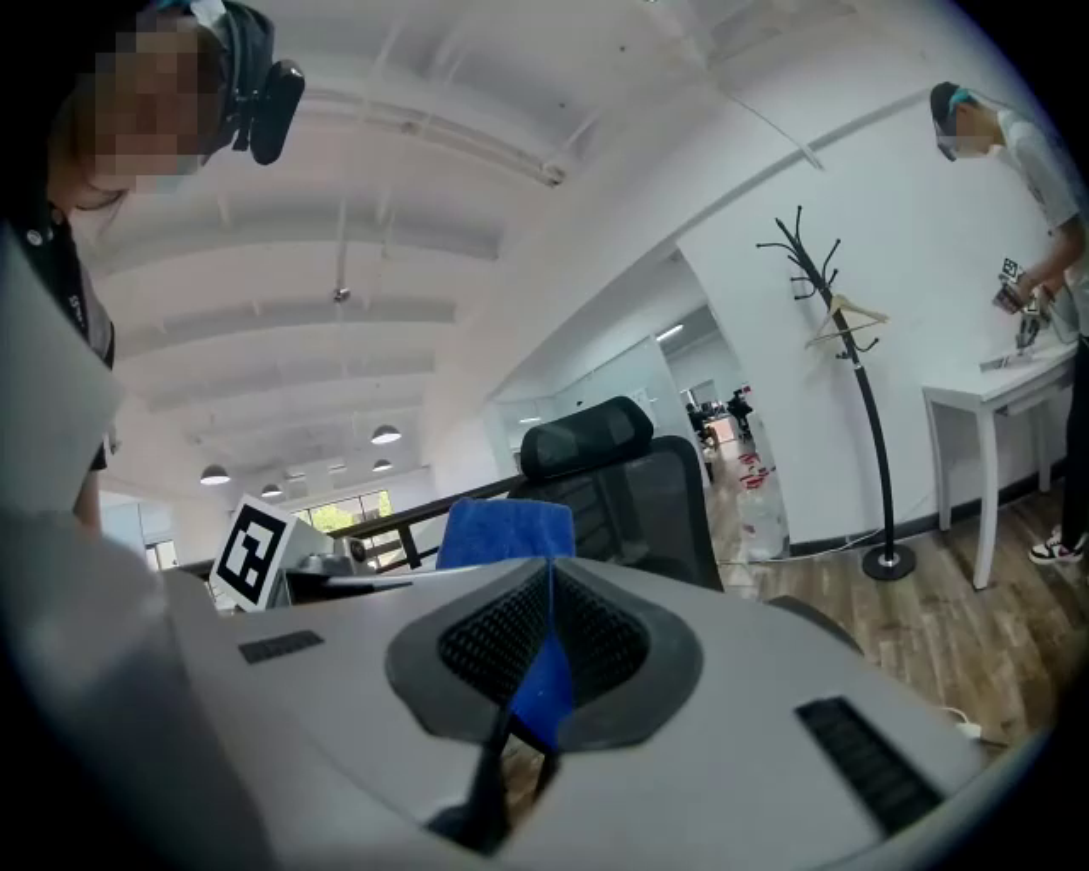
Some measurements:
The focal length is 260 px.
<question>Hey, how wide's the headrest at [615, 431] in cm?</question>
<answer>16.2 centimetres</answer>
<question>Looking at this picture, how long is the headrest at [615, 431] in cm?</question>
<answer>34.0 centimetres</answer>
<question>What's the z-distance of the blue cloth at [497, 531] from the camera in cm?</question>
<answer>16.4 centimetres</answer>
